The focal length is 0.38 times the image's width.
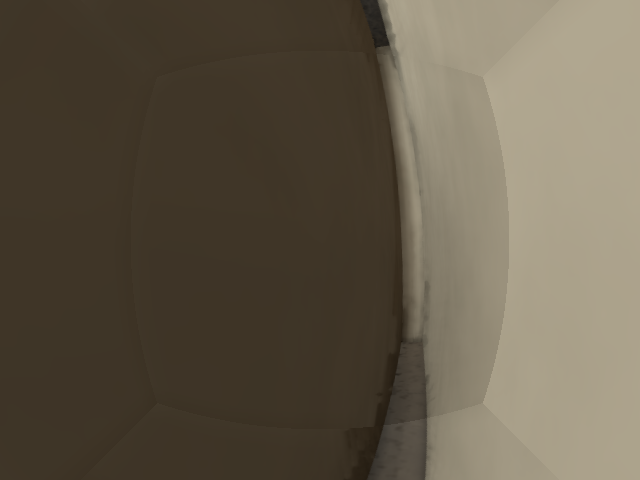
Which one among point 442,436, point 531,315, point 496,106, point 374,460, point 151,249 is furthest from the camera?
point 374,460

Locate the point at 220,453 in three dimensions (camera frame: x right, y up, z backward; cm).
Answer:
(-4.3, -9.2, -6.9)

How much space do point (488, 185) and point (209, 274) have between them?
28.4 cm

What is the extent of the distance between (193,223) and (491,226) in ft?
0.937

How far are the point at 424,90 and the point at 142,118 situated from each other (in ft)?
2.475

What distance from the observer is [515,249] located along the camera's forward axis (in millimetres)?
165

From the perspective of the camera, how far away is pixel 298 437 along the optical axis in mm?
132

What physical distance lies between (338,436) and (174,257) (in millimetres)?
273

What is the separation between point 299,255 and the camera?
155 millimetres

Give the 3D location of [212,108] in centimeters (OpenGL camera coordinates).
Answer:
(-4.5, 5.5, -8.4)

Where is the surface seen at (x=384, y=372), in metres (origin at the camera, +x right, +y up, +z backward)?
(0.189, -0.389, -0.617)

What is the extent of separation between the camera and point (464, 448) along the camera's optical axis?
205 millimetres

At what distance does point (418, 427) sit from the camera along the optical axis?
26.15 inches

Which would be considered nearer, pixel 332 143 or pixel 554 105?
pixel 554 105

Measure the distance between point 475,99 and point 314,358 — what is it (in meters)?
0.315

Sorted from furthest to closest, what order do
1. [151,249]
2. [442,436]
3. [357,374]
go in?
1. [442,436]
2. [357,374]
3. [151,249]

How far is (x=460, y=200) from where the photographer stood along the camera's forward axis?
0.383m

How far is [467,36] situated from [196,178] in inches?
11.55

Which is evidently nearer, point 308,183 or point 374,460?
point 308,183

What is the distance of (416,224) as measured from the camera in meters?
1.756

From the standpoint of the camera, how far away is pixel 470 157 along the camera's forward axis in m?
0.281

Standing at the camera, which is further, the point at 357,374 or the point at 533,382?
the point at 357,374

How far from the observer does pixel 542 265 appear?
0.116 m
